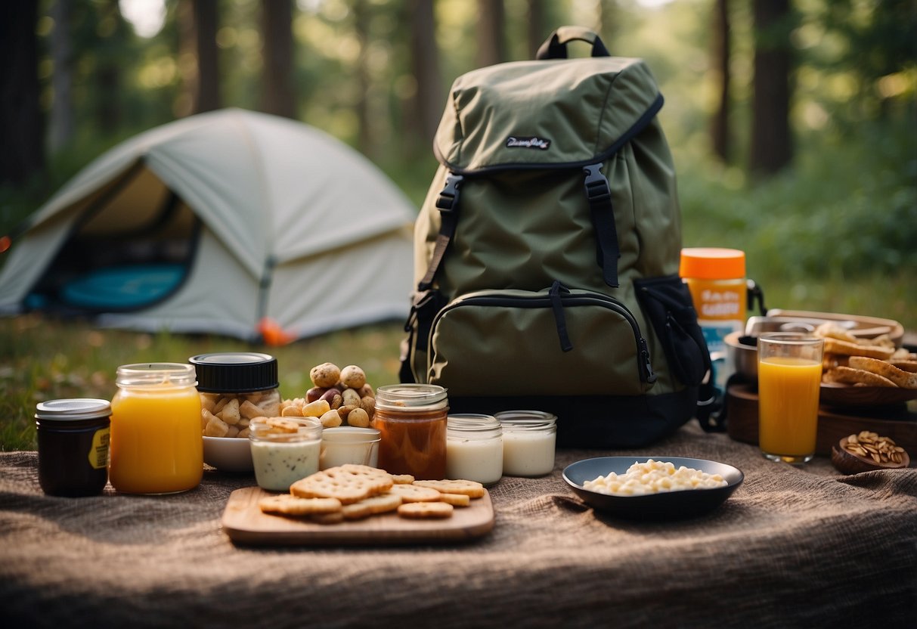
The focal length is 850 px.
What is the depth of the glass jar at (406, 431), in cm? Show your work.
Opposite edges: (416, 383), (416, 479)
True size: about 24.8 cm
Apparent size = 479 - 383 = 96 px
Distance from the camera = focal length * true size / apparent size = 850 * 24.8 / 96 = 219.6 cm
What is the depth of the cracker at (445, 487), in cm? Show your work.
Opposite edges: (414, 481), (484, 493)
True size: about 17.4 cm
Apparent size = sqrt((484 - 414)^2 + (493 - 481)^2) = 71 px
Distance from the camera = focal length * true size / apparent size = 850 * 17.4 / 71 = 208.3 cm
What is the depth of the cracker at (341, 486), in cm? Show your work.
Opposite edges: (295, 496), (389, 474)
True size: about 22.2 cm
Apparent size = sqrt((389 - 295)^2 + (496 - 474)^2) = 97 px
Distance from the camera = focal length * true size / apparent size = 850 * 22.2 / 97 = 194.5 cm
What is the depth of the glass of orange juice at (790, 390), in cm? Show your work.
Opposite edges: (790, 333), (790, 463)
True size: about 38.6 cm
Apparent size = 463 - 333 = 130 px
Distance from the camera = focal length * true size / apparent size = 850 * 38.6 / 130 = 252.4 cm
